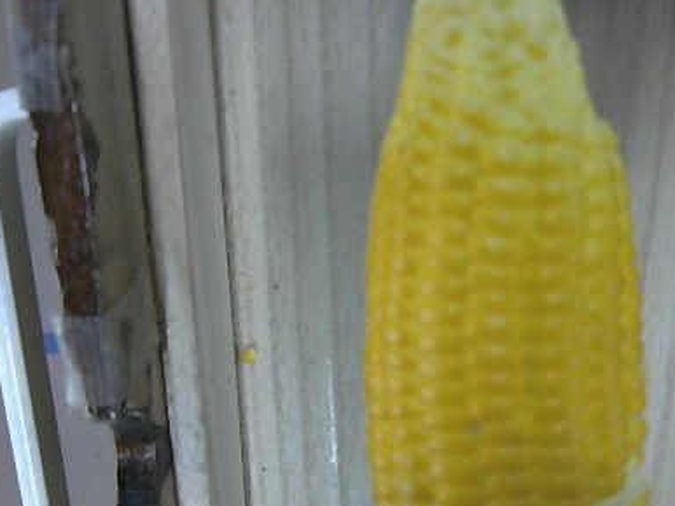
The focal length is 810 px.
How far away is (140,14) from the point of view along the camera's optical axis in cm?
16.8

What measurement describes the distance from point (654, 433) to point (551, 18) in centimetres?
12.7

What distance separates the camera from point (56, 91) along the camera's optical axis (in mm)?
160

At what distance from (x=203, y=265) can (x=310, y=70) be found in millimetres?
50

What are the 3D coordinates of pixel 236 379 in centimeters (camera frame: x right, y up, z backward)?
(-2.5, -3.1, -20.4)

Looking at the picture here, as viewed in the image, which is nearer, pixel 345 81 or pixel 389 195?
pixel 389 195

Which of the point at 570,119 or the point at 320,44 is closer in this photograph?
the point at 570,119

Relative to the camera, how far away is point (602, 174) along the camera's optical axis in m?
0.121

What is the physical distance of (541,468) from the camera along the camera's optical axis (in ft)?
0.384

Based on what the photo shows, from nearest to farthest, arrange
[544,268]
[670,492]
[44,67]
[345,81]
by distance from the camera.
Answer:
[544,268]
[44,67]
[345,81]
[670,492]

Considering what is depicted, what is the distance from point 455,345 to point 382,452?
22mm

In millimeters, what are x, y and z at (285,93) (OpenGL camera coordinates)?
(-11, 35, -182)

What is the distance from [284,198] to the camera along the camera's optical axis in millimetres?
189

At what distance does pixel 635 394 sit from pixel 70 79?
4.64 inches

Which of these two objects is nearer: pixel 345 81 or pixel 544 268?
pixel 544 268

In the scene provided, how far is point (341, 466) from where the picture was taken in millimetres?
212

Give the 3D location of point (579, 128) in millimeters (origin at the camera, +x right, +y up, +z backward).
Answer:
(36, 19, -119)

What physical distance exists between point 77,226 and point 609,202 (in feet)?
0.342

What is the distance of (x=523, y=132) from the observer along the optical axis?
4.61 inches

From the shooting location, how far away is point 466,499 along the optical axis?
120 millimetres

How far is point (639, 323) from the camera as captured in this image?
0.128 metres

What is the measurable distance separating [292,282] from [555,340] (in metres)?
0.089

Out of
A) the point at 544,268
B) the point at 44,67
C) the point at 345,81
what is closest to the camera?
the point at 544,268
